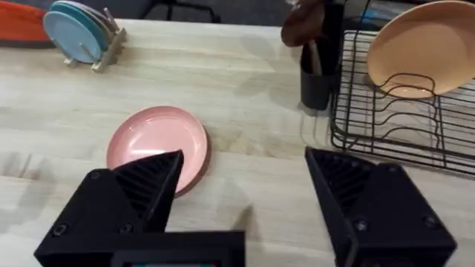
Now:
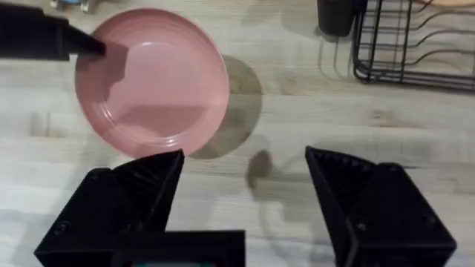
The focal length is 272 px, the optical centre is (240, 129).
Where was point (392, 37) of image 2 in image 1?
[362, 116]
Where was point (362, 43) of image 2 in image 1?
[338, 118]
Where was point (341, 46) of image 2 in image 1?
[320, 119]
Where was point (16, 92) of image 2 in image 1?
[3, 132]
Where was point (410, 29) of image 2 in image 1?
[376, 111]
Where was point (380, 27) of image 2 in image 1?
[351, 107]
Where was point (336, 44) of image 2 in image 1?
[315, 117]
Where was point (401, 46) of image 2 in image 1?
[369, 124]
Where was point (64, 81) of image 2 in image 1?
[57, 127]
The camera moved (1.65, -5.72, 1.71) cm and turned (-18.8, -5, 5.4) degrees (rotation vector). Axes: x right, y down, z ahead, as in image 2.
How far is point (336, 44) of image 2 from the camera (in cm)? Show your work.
In image 1: (315, 117)
Lens distortion: small
Corrected for the turn = (315, 117) rotated by (18.8, 5, -5.4) degrees = (342, 12)
Disparity in y = 12 − 44 = -32 px
Pixels from centre = 12 − 129 = -117 px
Depth = (focal length × move down − pixels from centre × move ahead) / disparity = (272 × (-5.72) − (-117) × 1.71) / (-32) = (-1555.84 − (-200.07)) / (-32) = -1355.77 / (-32) = 42.4 cm
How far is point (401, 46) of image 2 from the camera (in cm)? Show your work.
In image 1: (369, 124)
Lens distortion: small
Corrected for the turn = (369, 124) rotated by (18.8, 5, -5.4) degrees = (405, 13)
Disparity in y = 13 − 46 = -33 px
Pixels from centre = 13 − 129 = -116 px
Depth = (focal length × move down − pixels from centre × move ahead) / disparity = (272 × (-5.72) − (-116) × 1.71) / (-33) = (-1555.84 − (-198.36)) / (-33) = -1357.48 / (-33) = 41.1 cm
